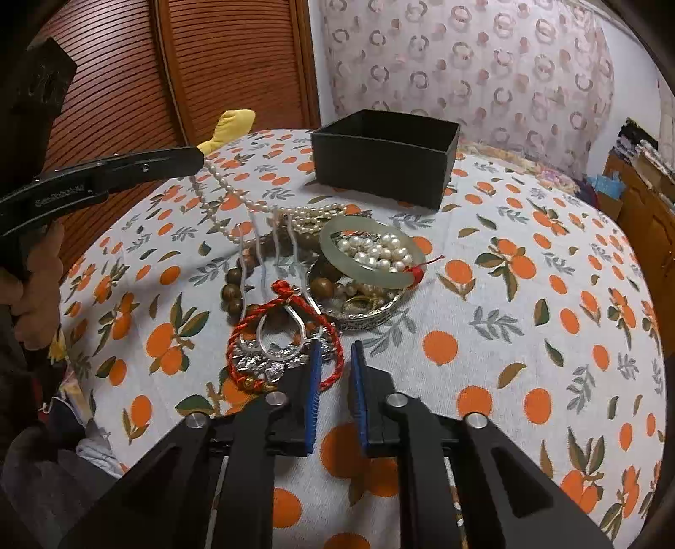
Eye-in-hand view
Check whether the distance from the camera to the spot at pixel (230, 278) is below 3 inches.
no
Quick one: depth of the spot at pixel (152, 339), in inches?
6 inches
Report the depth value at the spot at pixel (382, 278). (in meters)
0.14 meters
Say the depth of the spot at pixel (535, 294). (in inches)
6 inches
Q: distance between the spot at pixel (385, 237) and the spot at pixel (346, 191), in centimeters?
11 centimeters
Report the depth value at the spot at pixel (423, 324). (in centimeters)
14 centimeters
